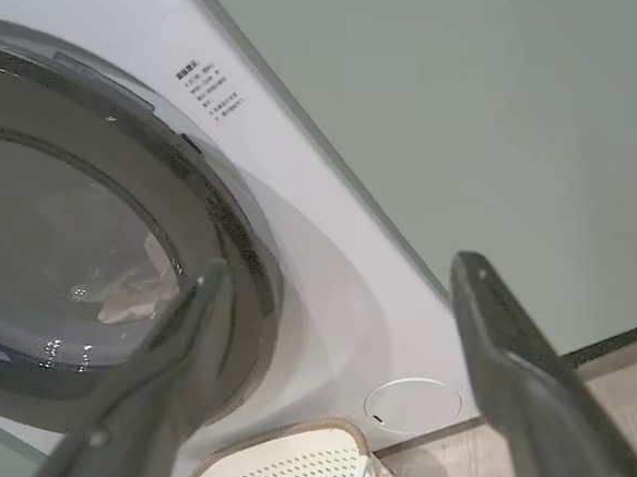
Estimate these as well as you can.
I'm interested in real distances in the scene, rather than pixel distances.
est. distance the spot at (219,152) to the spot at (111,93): 93 mm
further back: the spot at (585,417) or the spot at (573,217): the spot at (573,217)
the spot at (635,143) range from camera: 399 mm
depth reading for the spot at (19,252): 566 mm
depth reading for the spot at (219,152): 438 mm
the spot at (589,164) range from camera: 412 mm
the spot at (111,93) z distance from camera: 385 mm
